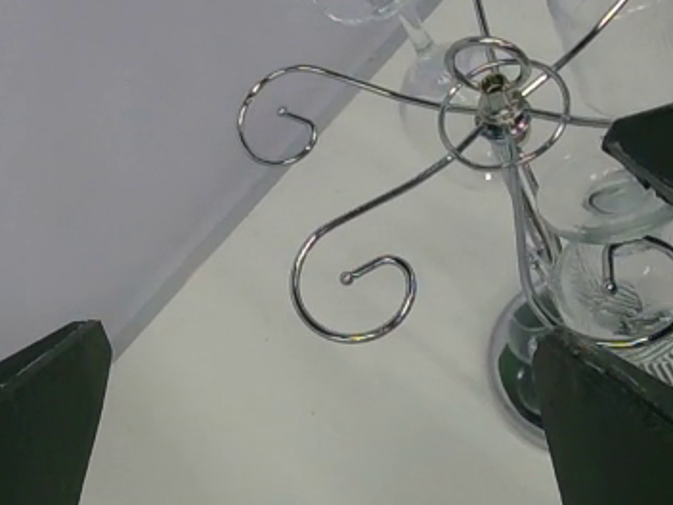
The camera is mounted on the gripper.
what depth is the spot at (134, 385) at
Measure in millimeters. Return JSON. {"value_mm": 732}
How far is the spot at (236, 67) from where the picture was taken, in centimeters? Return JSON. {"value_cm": 72.2}
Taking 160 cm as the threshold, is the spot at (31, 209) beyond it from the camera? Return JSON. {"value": false}
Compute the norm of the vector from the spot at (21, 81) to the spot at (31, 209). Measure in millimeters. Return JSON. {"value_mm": 117}
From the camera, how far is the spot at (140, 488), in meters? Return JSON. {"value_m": 0.676}
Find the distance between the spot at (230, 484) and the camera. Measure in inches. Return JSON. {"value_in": 25.4}
